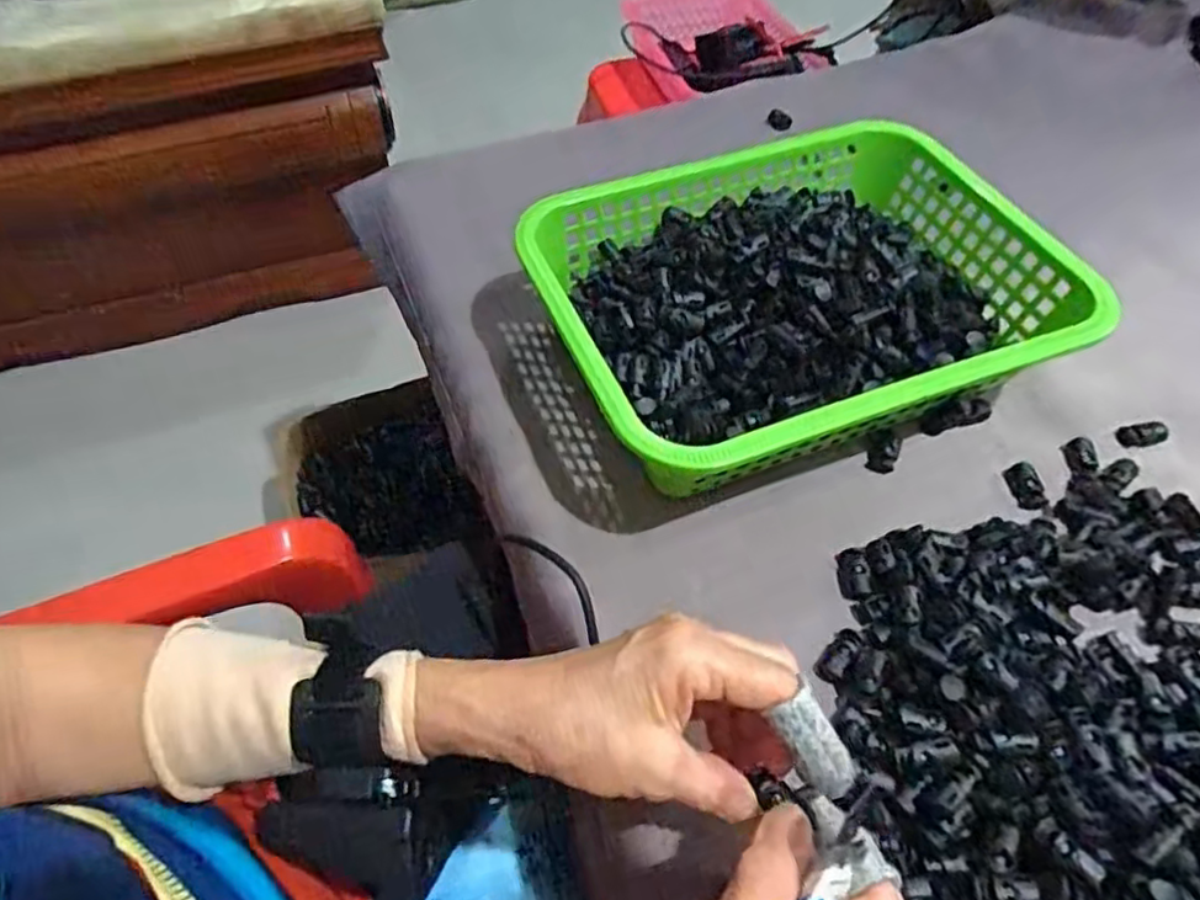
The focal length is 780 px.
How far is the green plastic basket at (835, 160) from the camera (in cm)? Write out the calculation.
Edge pixels: (598, 414), (1071, 249)
Actual span: about 31.4 cm
Span in pixels = sqrt((1071 - 598)^2 + (414 - 249)^2) = 501 px
Depth = focal length * actual span / span in pixels = 780 * 31.4 / 501 = 48.9 cm
